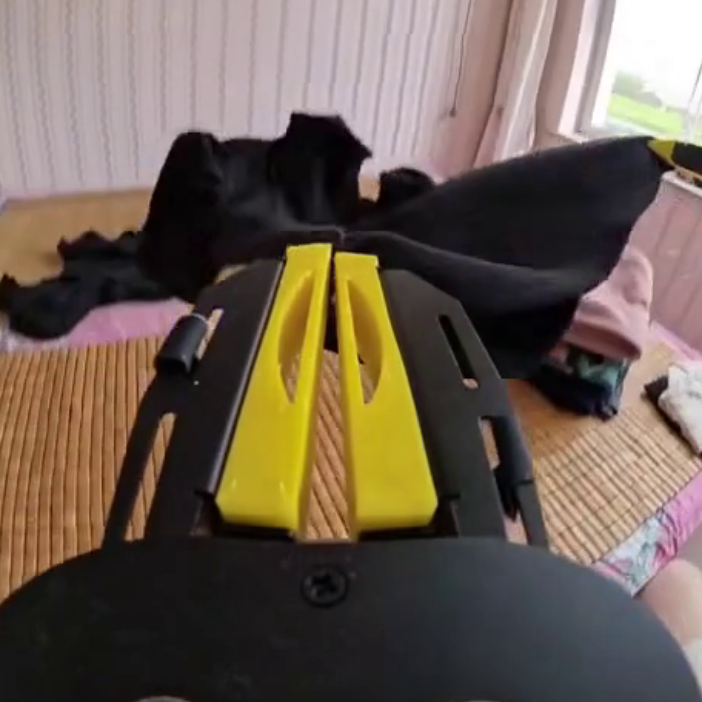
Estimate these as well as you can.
1. Which is more close to camera, the surface at (x=99, y=436) or the surface at (x=421, y=120)? Reply in plain English.
Going with the surface at (x=99, y=436).
2. depth of the surface at (x=684, y=328)
(Unit: meters) Round it. Reply in plain English.
I'd say 1.9m.
3. Check whether the distance from the camera to the surface at (x=562, y=13) exceeds 4.2m. Yes or no?
No.
4. Going by depth from the camera, is the surface at (x=117, y=274) the nearer one relative to the surface at (x=86, y=416)? Yes or no?
No.
5. Is the camera more than 3.8m away from the surface at (x=103, y=139)? Yes or no?
No.
6. Between the surface at (x=684, y=328) and the surface at (x=562, y=13), what's the distance in meters? Round it. Reply in plain English.
It comes to 2.0m.
7. Length of the straight line joining the surface at (x=103, y=139) and the surface at (x=99, y=436) in meters? Round it. Reply in plain English.
roughly 1.6m
